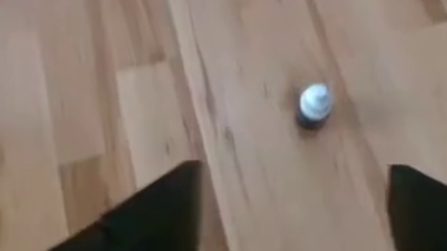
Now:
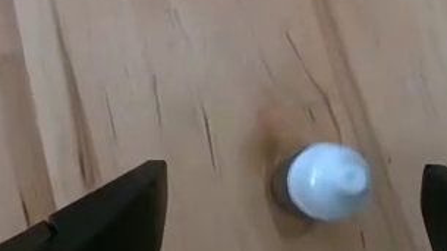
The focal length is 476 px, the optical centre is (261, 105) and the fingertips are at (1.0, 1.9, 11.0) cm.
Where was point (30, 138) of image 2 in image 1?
[185, 94]
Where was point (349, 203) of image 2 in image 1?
[329, 108]
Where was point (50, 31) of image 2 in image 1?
[193, 45]
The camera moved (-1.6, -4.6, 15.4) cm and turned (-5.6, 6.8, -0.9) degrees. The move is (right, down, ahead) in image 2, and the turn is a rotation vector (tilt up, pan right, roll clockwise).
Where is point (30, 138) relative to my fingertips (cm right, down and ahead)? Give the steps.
In image 1: (185, 94)
Lens distortion: small
With the camera's turn undone = (185, 94) rotated by (5.6, -6.8, 0.9) degrees = (125, 45)
Parallax in x = 125 − 30 = 95 px
Pixels from centre = 125 − 261 = -136 px
Depth = (focal length × move right − pixels from centre × move ahead) / parallax = (476 × (-1.6) − (-136) × 15.4) / 95 = (-761.6 − (-2094.4)) / 95 = 1332.8 / 95 = 14.0 cm
Right of the camera = (x − centre x) × depth / focal length = (30 − 261) × 14.0 / 476 = -6.8 cm
Down from the camera = (y − centre y) × depth / focal length = (138 − 105) × 14.0 / 476 = 1.0 cm
Offset = (right, down, depth) − fingertips = (-6.8, 1.0, 14.0) − (1.0, 1.9, 11.0) = (-7.8, -0.9, 3.0) cm
Between the fingers? no
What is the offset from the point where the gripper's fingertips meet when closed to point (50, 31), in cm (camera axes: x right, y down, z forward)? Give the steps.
In image 1: (193, 45)
Lens distortion: small
With the camera's turn undone = (193, 45) rotated by (5.6, -6.8, 0.9) degrees = (134, -7)
Parallax in x = 134 − 50 = 84 px
Pixels from centre = 134 − 261 = -127 px
Depth = (focal length × move right − pixels from centre × move ahead) / parallax = (476 × (-1.6) − (-127) × 15.4) / 84 = (-761.6 − (-1955.8)) / 84 = 1194.2 / 84 = 14.2 cm
Right of the camera = (x − centre x) × depth / focal length = (50 − 261) × 14.2 / 476 = -6.3 cm
Down from the camera = (y − centre y) × depth / focal length = (31 − 105) × 14.2 / 476 = -2.2 cm
Offset = (right, down, depth) − fingertips = (-6.3, -2.2, 14.2) − (1.0, 1.9, 11.0) = (-7.3, -4.1, 3.2) cm
Between the fingers? no
